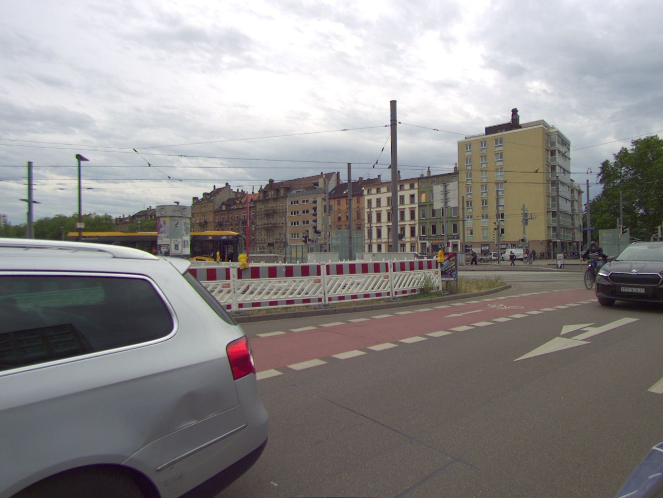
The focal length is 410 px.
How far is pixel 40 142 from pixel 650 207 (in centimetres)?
8014

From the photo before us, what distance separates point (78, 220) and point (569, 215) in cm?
8513

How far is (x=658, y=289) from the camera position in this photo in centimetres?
897

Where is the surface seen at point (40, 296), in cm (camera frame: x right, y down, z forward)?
(-115, 18, 165)

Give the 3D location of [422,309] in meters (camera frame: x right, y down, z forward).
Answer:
(2.16, 1.37, 9.68)

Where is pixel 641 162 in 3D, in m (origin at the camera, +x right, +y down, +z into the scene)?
(54.56, -14.60, 71.45)

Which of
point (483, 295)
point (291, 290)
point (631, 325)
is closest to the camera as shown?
point (631, 325)

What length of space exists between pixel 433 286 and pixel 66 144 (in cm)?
1531

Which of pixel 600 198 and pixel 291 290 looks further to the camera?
pixel 600 198

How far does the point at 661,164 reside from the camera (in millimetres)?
62925

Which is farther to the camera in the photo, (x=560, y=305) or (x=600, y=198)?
(x=600, y=198)

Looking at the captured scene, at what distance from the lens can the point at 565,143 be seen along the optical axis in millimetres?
78293

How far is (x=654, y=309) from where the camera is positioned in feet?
30.5

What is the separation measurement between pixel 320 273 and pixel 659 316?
7.18 m

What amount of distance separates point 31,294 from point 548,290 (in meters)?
14.8

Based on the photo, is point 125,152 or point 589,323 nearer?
point 589,323

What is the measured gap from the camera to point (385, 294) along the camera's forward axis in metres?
10.8

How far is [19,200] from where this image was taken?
25.4 m

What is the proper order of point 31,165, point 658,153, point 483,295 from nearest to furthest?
1. point 483,295
2. point 31,165
3. point 658,153

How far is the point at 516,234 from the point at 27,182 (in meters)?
71.3

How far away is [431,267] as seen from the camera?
12.0 meters

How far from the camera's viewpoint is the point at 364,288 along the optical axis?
40.3 feet

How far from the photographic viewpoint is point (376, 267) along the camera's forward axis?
10.7 m
